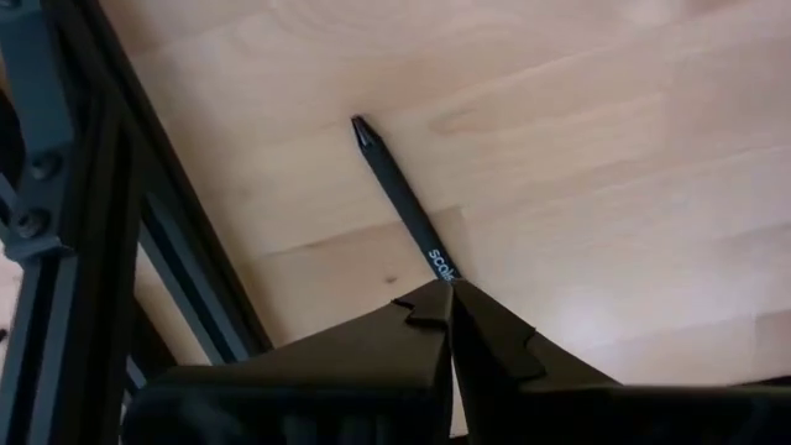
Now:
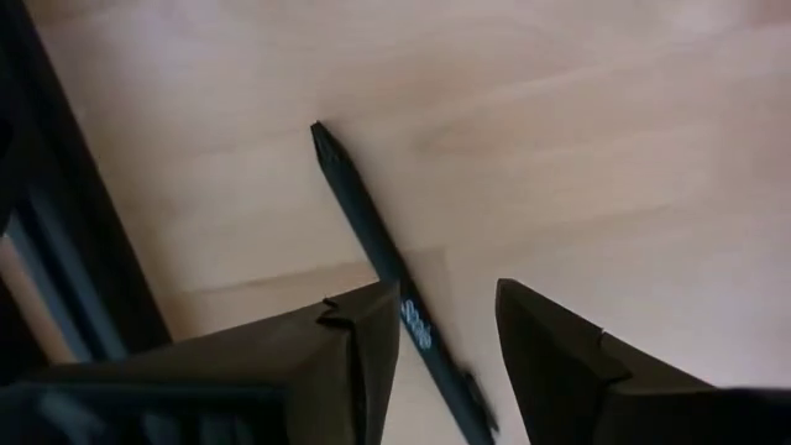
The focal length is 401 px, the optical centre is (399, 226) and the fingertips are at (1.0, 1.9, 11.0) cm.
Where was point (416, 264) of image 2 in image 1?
[439, 221]
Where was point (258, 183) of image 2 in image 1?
[311, 166]
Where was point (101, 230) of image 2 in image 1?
[191, 215]
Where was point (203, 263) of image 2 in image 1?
[269, 233]
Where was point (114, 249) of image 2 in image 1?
[201, 229]
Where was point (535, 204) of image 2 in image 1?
[528, 167]
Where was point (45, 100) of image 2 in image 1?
[143, 116]
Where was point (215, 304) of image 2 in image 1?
[281, 265]
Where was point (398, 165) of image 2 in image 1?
[420, 144]
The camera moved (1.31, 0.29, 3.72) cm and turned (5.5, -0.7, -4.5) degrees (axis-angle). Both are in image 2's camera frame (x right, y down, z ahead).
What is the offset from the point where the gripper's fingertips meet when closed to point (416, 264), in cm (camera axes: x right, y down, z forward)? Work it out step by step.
Same point in image 1: (439, 221)
Lens distortion: small
Without the rotation = (439, 221) rotated by (-5.5, 0.7, 4.5) degrees = (443, 263)
Shift in x = 443 - 416 = 27 px
Pixels from centre = 443 - 399 = 44 px
Depth = (focal length * move right - pixels from centre * move ahead) / shift = (401 * 1.31 - 44 * 3.72) / 27 = (525.31 - 163.68) / 27 = 361.63 / 27 = 13.4 cm
Right of the camera = (x - centre x) * depth / focal length = (416 - 399) * 13.4 / 401 = 0.6 cm
Down from the camera = (y - centre y) * depth / focal length = (264 - 226) * 13.4 / 401 = 1.3 cm
Offset = (right, down, depth) - fingertips = (0.6, 1.3, 13.4) - (1.0, 1.9, 11.0) = (-0.4, -0.6, 2.4) cm
Between the fingers? no
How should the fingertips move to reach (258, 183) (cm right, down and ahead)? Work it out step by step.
Same point in image 1: (311, 166)
Lens distortion: small
Without the rotation = (311, 166) rotated by (-5.5, 0.7, 4.5) degrees = (320, 199)
Shift in x = 320 - 258 = 62 px
Pixels from centre = 320 - 399 = -79 px
Depth = (focal length * move right - pixels from centre * move ahead) / shift = (401 * 1.31 - (-79) * 3.72) / 62 = (525.31 - (-293.88)) / 62 = 819.19 / 62 = 13.2 cm
Right of the camera = (x - centre x) * depth / focal length = (258 - 399) * 13.2 / 401 = -4.6 cm
Down from the camera = (y - centre y) * depth / focal length = (183 - 226) * 13.2 / 401 = -1.4 cm
Offset = (right, down, depth) - fingertips = (-4.6, -1.4, 13.2) - (1.0, 1.9, 11.0) = (-5.6, -3.3, 2.2) cm
Between the fingers? no
